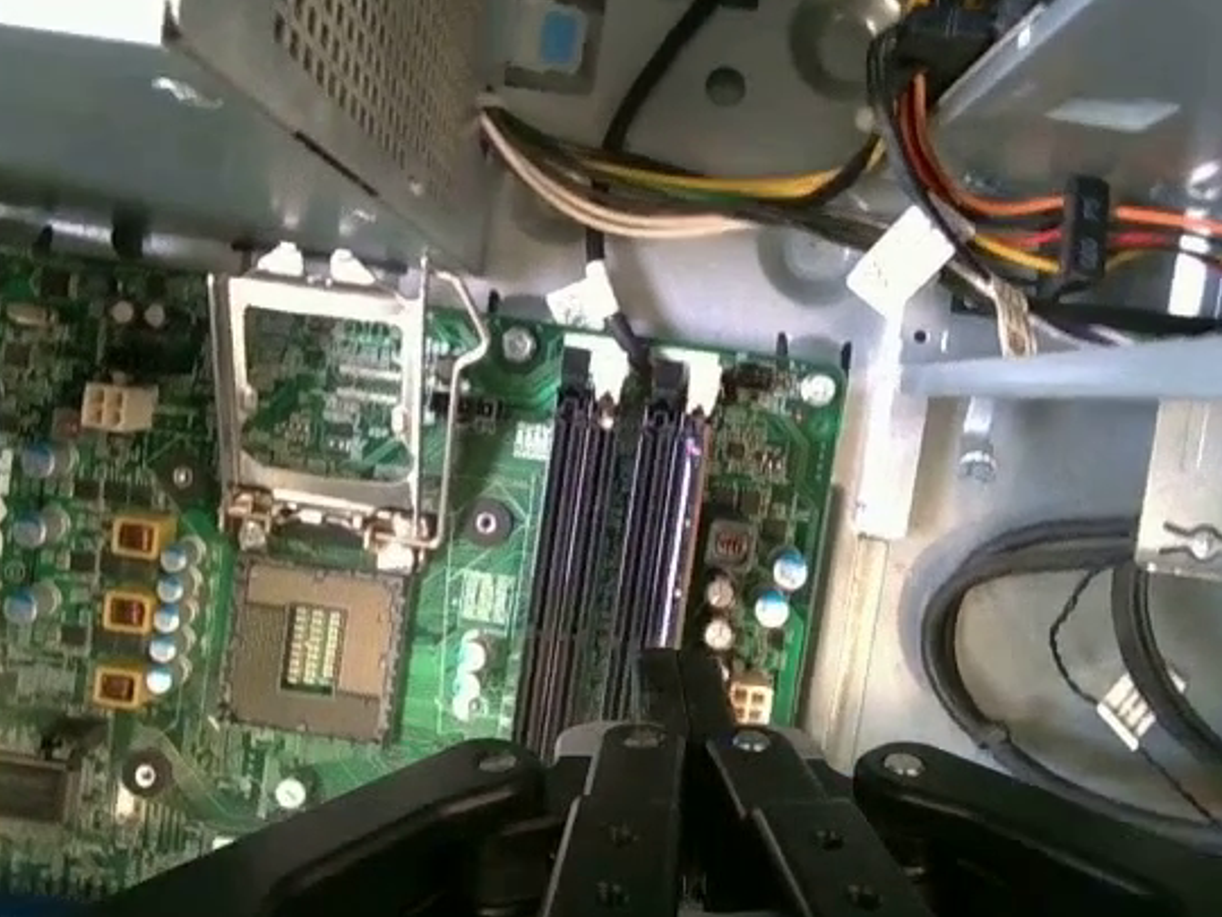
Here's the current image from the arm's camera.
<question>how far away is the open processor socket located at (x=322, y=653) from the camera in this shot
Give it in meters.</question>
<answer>Approx. 0.218m.</answer>
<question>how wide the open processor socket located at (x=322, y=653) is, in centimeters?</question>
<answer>Approx. 4.1cm.</answer>
